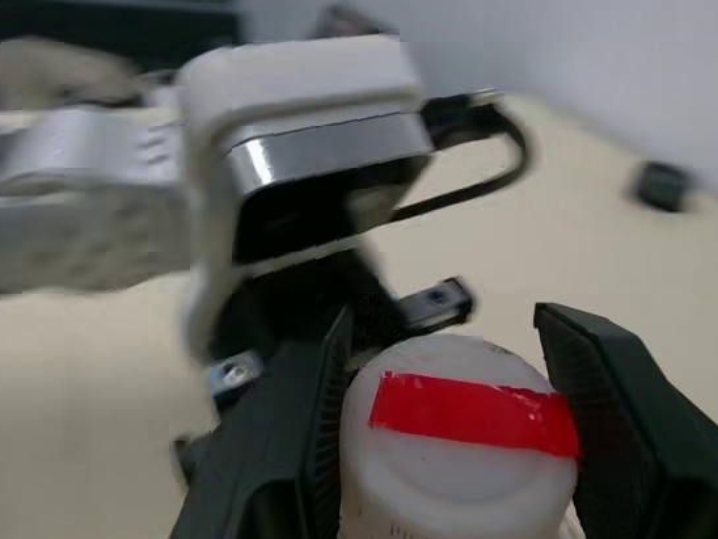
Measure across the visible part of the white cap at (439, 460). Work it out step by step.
Physical span ≈ 3.6 cm
Endpoints: (341, 460), (578, 460)
Apparent span = 578 - 341 = 237 px
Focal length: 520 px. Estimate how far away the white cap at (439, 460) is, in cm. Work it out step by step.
Distance = focal length × physical span / apparent span = 520 × 3.6 / 237 = 7.9 cm
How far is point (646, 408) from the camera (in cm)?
6.6
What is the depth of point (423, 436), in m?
0.078
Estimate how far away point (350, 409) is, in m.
0.083
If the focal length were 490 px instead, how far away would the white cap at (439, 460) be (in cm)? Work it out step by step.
Distance = focal length × physical span / apparent span = 490 × 3.6 / 237 = 7.4 cm
